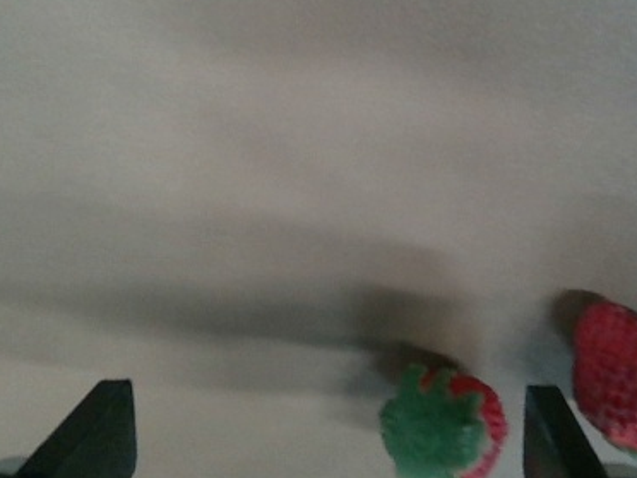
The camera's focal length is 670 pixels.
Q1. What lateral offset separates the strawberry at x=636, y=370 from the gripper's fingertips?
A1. 0.070 m right

